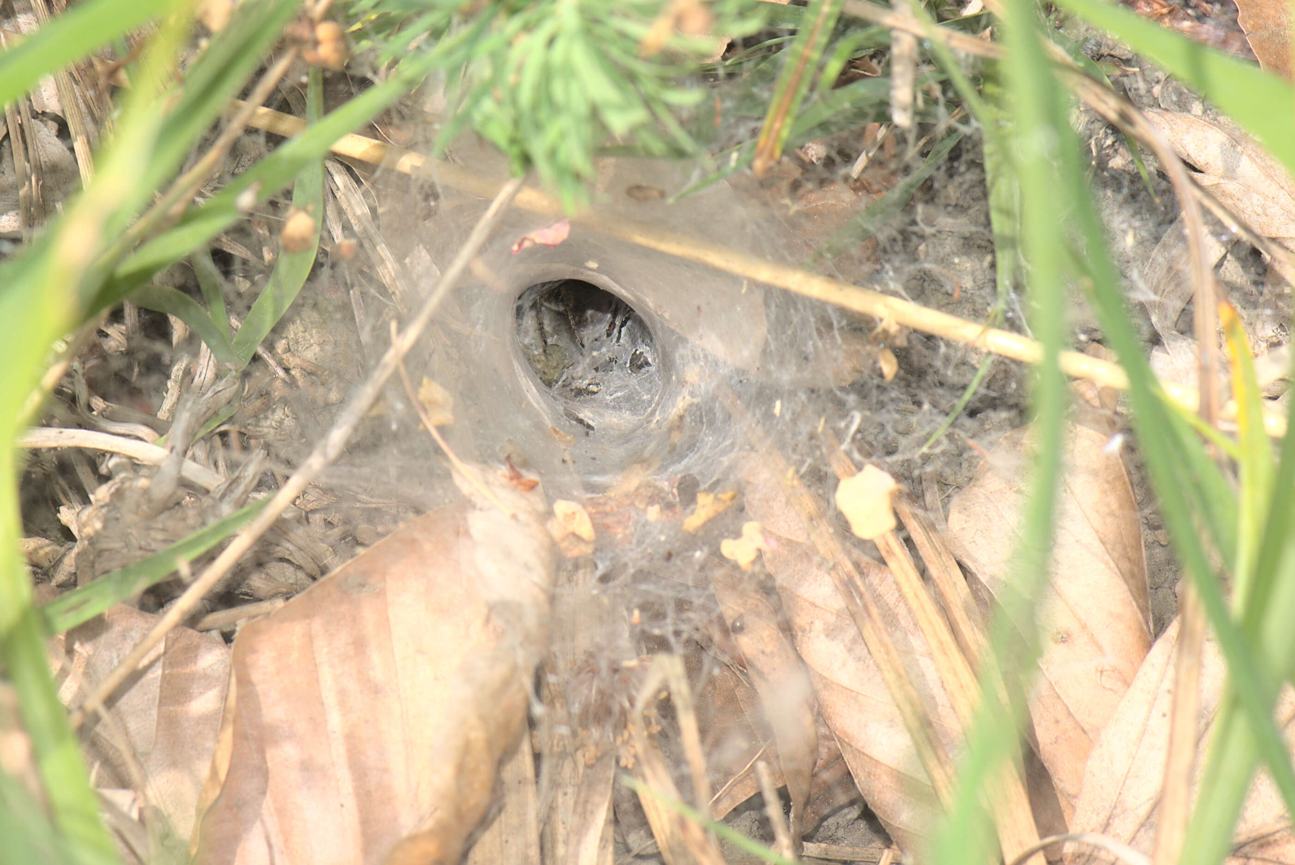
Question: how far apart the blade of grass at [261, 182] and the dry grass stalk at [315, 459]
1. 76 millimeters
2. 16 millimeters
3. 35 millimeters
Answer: 3.

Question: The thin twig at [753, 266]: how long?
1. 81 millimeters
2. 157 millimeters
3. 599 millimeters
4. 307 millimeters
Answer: 2.

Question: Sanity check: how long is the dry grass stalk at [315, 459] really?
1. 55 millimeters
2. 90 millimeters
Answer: 2.

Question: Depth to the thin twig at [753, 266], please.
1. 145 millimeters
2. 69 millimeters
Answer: 1.

